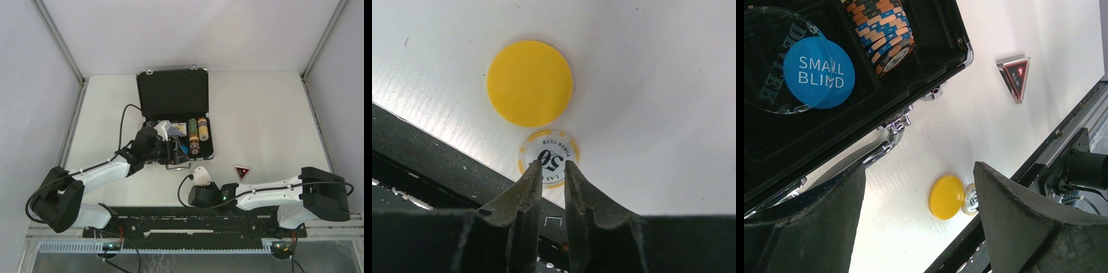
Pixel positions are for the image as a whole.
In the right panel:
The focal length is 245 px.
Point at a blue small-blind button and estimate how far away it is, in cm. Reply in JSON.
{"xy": [819, 73], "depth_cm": 16.8}
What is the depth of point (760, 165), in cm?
14.3
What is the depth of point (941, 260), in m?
0.308
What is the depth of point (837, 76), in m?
0.179
